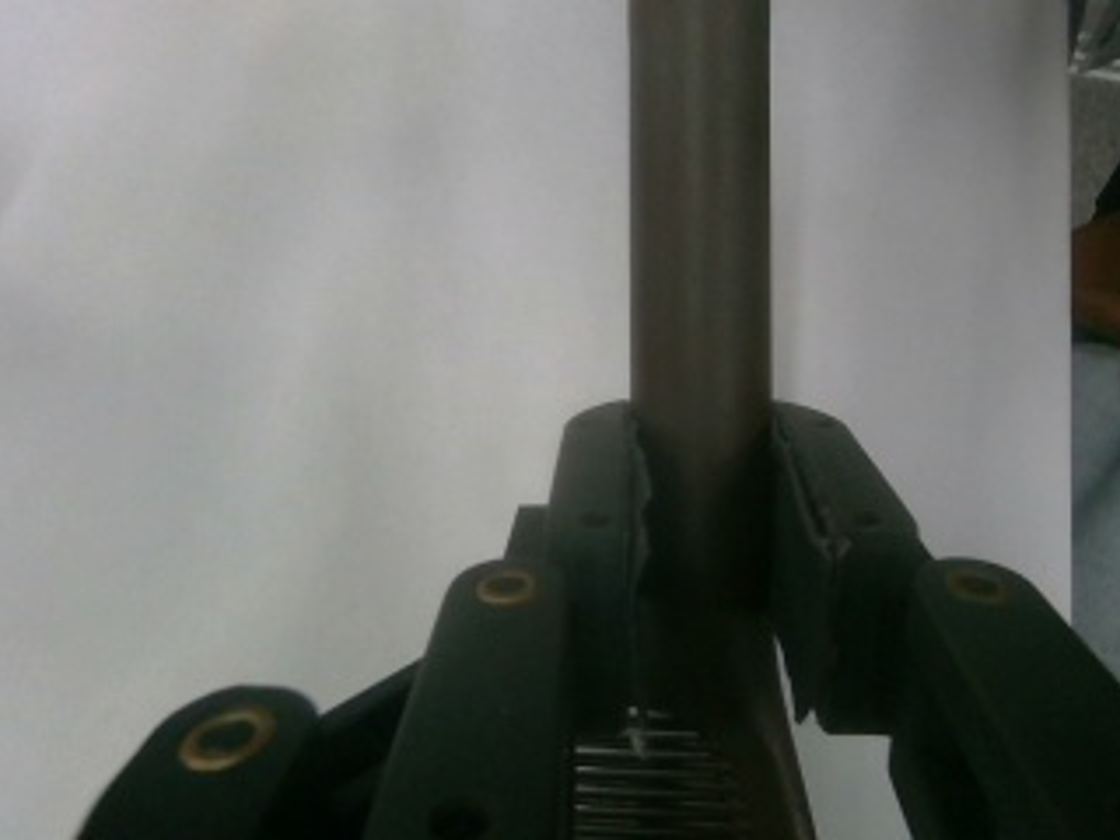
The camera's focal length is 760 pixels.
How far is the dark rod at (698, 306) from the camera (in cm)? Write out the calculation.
Real size ~ 1.5 cm
Edge pixels: (631, 306), (768, 306)
Apparent size = 768 - 631 = 137 px
Depth = focal length * real size / apparent size = 760 * 1.5 / 137 = 8.3 cm
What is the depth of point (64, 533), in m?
0.182
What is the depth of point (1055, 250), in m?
0.229
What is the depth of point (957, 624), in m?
0.061
